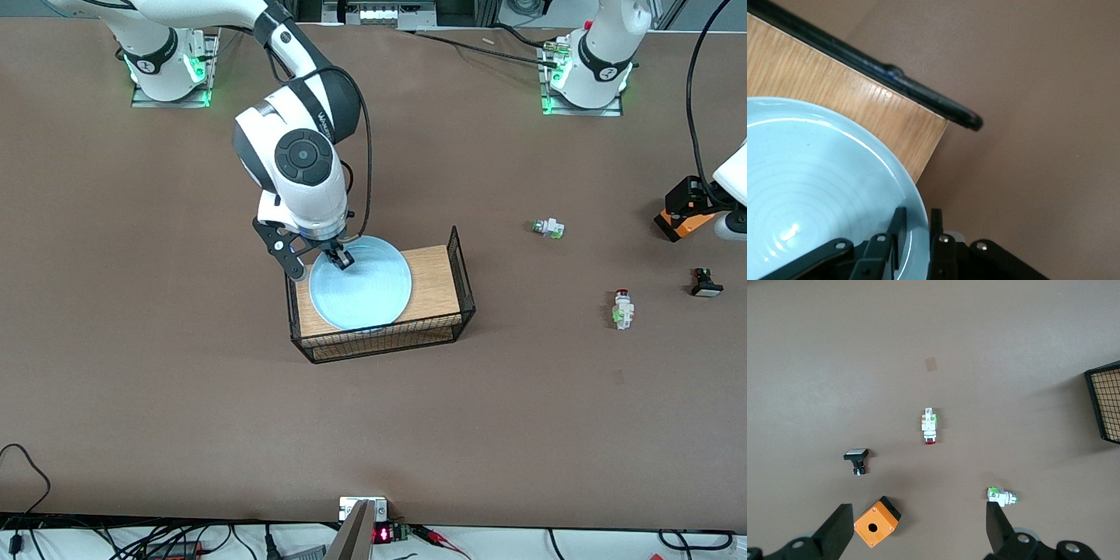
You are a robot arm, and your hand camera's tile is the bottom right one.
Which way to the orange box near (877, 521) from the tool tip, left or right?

left

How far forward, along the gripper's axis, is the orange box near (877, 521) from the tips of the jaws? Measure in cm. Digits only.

33.1

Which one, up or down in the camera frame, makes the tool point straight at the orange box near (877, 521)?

down

